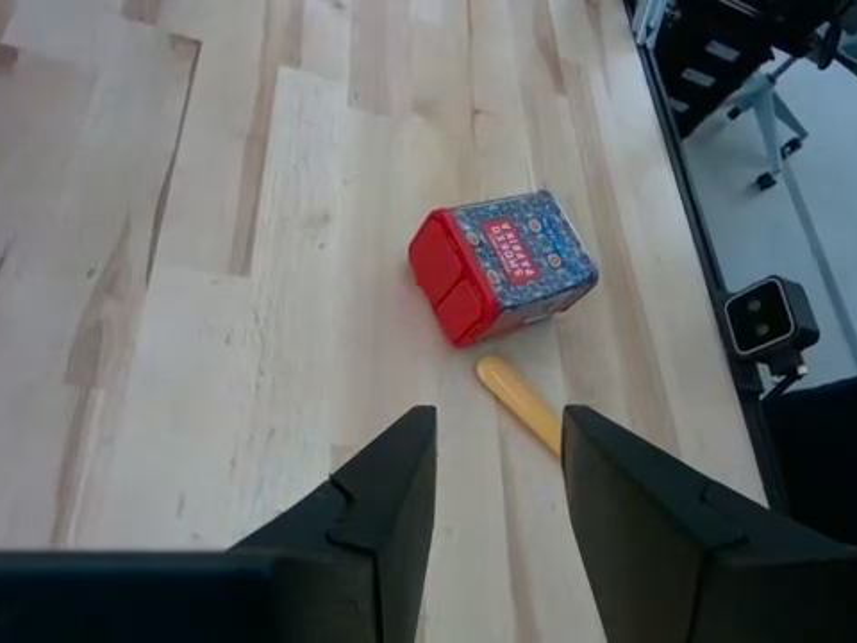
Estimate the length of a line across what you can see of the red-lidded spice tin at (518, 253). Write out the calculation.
True size ~ 9.3 cm
Opposite edges: (419, 288), (576, 234)
Size in pixels = sqrt((576 - 419)**2 + (288 - 234)**2) = 166 px
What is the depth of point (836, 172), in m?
2.522
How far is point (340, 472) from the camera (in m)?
0.076
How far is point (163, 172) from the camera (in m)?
0.289
